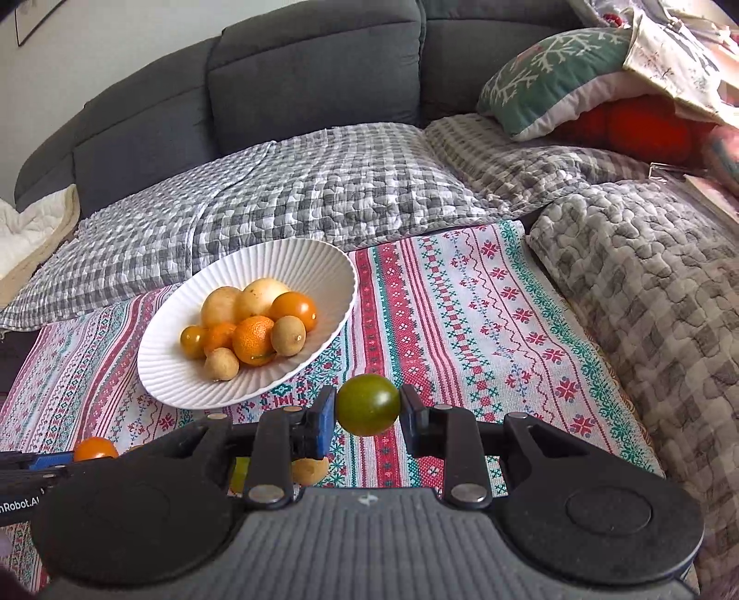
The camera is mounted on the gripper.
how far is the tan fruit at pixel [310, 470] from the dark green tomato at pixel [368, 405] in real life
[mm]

86 mm

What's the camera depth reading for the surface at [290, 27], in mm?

644 mm

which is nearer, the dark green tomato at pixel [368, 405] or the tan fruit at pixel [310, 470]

the dark green tomato

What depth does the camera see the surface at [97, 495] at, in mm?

43 mm

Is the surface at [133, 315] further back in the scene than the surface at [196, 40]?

nope

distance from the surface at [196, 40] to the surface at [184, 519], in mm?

1318 mm

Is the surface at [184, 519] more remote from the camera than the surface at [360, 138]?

nope

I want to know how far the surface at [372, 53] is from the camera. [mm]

647 mm

